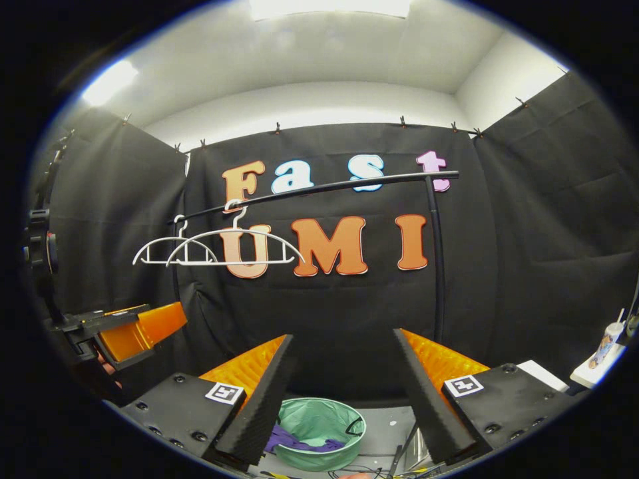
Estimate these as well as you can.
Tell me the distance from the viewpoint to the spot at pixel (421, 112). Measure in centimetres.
148.1 cm
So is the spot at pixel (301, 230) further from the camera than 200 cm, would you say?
no
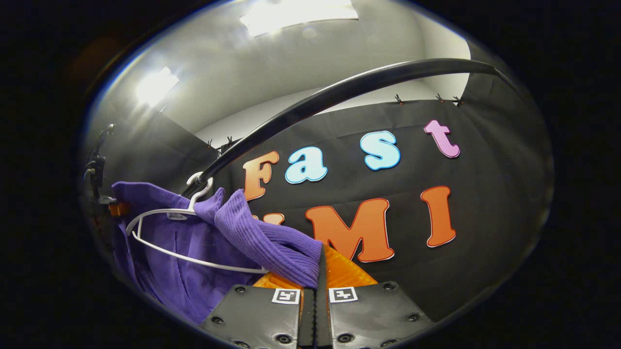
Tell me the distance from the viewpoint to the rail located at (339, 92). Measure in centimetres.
9.7 cm
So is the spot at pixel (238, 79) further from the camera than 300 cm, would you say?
no
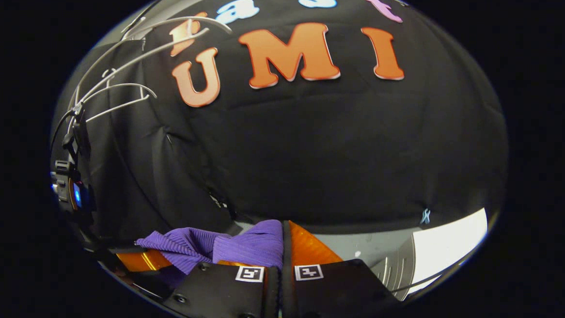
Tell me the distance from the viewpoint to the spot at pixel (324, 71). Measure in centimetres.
52.3 cm
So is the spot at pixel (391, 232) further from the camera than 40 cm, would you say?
yes
